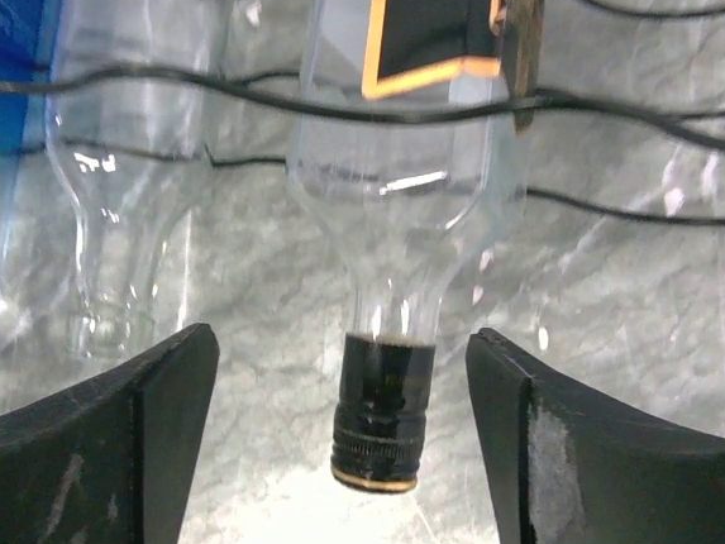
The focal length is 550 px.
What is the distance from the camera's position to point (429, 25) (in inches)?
5.91

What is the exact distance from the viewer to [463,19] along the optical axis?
147 mm

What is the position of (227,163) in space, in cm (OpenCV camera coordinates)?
(-6.0, -4.8, 24.3)

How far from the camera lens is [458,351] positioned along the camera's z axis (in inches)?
8.93

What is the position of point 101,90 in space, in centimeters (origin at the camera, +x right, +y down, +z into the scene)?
(-11.5, -8.0, 24.2)

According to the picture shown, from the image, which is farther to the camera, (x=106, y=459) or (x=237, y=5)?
(x=237, y=5)

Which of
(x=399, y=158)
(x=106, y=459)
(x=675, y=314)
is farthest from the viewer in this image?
(x=675, y=314)

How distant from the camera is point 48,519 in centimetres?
7.2

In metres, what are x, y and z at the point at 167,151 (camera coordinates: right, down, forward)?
(-0.087, -0.054, 0.246)

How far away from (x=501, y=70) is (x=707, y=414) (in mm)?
161

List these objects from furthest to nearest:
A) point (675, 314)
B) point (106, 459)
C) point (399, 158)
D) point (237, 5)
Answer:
point (237, 5) > point (675, 314) > point (399, 158) > point (106, 459)

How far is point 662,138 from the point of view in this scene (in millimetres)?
219

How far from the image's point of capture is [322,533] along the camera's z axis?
0.231m

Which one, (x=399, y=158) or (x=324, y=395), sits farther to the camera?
(x=324, y=395)

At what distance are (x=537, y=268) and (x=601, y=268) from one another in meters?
0.025

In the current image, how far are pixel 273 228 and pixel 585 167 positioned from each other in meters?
0.132

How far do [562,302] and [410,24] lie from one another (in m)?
0.127

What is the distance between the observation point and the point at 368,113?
152mm

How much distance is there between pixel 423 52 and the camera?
0.494 ft

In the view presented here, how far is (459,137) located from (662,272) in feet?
0.391

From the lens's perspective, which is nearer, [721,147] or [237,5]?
[721,147]

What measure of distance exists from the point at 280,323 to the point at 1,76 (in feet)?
0.477

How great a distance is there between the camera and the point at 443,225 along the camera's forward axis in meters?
0.161
